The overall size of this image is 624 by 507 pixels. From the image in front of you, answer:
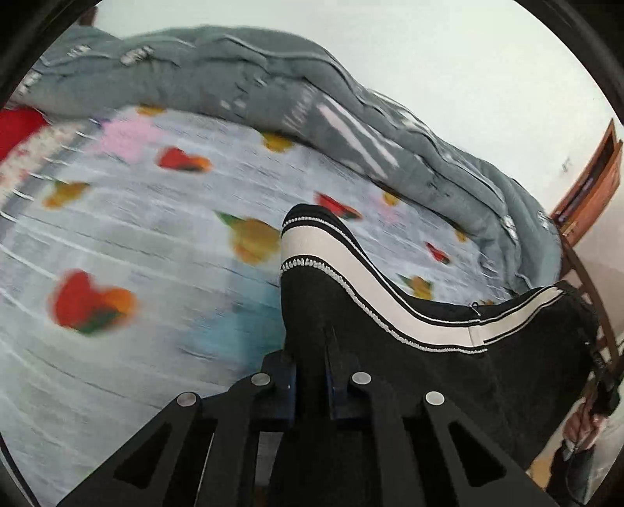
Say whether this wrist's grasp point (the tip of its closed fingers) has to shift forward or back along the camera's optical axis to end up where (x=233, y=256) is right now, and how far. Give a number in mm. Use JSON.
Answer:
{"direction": "forward", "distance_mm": 81}

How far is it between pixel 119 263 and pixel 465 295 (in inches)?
20.27

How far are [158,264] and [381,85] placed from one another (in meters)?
0.709

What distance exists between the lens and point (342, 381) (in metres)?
0.075

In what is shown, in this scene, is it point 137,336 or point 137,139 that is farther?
point 137,139

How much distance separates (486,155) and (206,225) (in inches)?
37.26

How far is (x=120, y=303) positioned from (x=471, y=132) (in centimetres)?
96.6

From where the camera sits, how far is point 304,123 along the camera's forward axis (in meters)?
0.347

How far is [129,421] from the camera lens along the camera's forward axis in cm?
9.3

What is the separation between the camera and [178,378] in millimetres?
128

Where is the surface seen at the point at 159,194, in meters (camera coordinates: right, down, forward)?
(-0.161, -0.081, 0.217)

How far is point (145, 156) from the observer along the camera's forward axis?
0.249 meters

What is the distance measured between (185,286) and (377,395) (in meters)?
0.161

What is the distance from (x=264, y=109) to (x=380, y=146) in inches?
8.37

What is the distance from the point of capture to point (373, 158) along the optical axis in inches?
15.06

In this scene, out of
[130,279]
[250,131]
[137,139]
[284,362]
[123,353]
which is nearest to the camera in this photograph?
[284,362]

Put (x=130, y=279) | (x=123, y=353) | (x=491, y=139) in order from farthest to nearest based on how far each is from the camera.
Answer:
1. (x=491, y=139)
2. (x=130, y=279)
3. (x=123, y=353)

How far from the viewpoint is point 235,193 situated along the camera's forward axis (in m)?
0.277

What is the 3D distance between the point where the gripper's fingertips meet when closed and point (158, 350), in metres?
0.102

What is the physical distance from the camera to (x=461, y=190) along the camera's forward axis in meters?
0.434

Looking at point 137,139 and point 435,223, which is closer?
point 137,139

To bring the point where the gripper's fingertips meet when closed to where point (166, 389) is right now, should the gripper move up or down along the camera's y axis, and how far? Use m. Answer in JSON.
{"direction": "down", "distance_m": 0.042}

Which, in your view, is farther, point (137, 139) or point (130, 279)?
point (137, 139)

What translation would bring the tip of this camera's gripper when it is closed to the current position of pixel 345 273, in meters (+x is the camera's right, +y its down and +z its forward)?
(0.024, -0.032, 0.016)

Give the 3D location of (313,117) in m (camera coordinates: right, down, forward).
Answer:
(0.010, -0.249, 0.339)

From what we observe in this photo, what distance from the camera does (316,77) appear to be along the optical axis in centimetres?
32.7

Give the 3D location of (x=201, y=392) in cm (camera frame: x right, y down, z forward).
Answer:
(-6.9, 8.0, 12.9)
